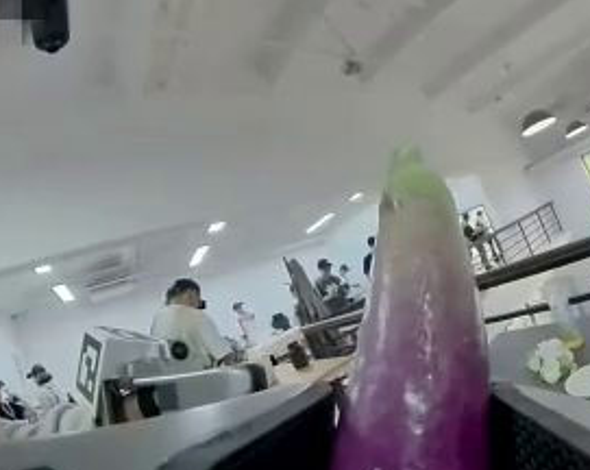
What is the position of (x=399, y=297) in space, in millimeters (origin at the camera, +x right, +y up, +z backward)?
(30, -18, -92)

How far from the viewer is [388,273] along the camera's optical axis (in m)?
0.096

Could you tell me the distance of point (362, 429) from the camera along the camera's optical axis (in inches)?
3.23

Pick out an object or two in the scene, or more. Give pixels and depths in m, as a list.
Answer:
- eggplant (406, 444): 0.074 m

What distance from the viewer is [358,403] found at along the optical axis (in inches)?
3.41

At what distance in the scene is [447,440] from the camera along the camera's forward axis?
7.2 centimetres

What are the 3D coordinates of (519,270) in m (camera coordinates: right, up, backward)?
(0.758, -0.130, -0.949)

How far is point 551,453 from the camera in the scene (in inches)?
2.02

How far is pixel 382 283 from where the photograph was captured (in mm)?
97

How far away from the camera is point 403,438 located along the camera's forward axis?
0.247 ft

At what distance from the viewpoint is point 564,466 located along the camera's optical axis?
4.6 cm
